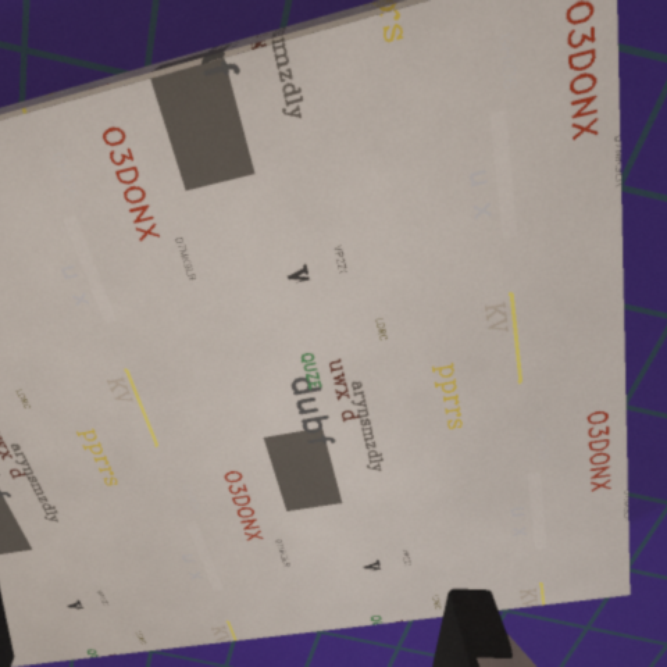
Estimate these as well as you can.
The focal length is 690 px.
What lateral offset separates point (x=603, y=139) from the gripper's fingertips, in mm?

71 millimetres right

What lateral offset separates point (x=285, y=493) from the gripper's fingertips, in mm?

11 millimetres right

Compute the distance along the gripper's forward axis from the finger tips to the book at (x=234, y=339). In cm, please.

7.5 centimetres

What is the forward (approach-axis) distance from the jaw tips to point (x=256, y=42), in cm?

7.6 centimetres

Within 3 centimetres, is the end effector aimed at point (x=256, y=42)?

no

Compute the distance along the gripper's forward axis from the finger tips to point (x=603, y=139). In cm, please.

7.0 centimetres

